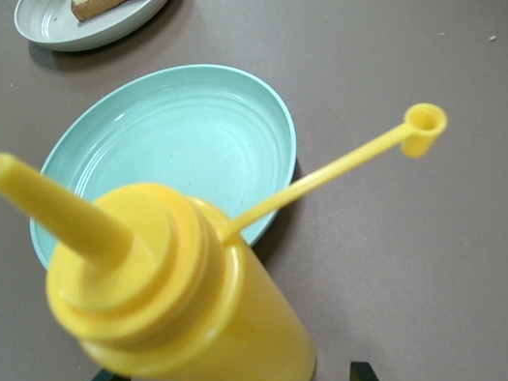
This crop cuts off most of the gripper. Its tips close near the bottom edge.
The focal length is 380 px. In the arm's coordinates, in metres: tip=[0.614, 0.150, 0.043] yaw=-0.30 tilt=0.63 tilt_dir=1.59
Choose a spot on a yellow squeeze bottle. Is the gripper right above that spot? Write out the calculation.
Yellow squeeze bottle: pixel (157, 284)
Going straight down, the gripper lands at: (243, 370)
Error right in the picture ≈ 0.012 m, ignoring height (the point only appears left of the landing spot because of the viewpoint)
Error up in the picture ≈ 0.004 m
Picture right, in the arm's axes = (cos(yaw), sin(yaw)) = (cos(-0.30), sin(-0.30)) = (0.955, -0.296)
Picture up, in the arm's axes = (-sin(yaw), cos(yaw)) = (0.296, 0.955)
Move = error right · picture right + error up · picture up = 0.012 · (0.955, -0.296) + 0.004 · (0.296, 0.955) = (0.013, 0.000) m
Goal = tip + move = (0.614, 0.150) + (0.013, 0.000) = (0.627, 0.150) m
Distance to move = √(0.013² + 0.000²) = 0.013 m
Lined up (within 0.02 m)? 0.013 < 0.02, so yes
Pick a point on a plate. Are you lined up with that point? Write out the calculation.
Plate: pixel (204, 131)
Going straight down, the gripper lands at: (243, 370)
Error right in the picture ≈ -0.046 m
Error up in the picture ≈ 0.187 m
Picture right, in the arm's axes = (cos(yaw), sin(yaw)) = (cos(-0.30), sin(-0.30)) = (0.955, -0.296)
Picture up, in the arm's axes = (-sin(yaw), cos(yaw)) = (0.296, 0.955)
Move = error right · picture right + error up · picture up = -0.046 · (0.955, -0.296) + 0.187 · (0.296, 0.955) = (0.011, 0.192) m
Goal = tip + move = (0.614, 0.150) + (0.011, 0.192) = (0.625, 0.342) m
Distance to move = √(0.011² + 0.192²) = 0.192 m
Lined up (within 0.02 m)? 0.192 ≥ 0.02, so no
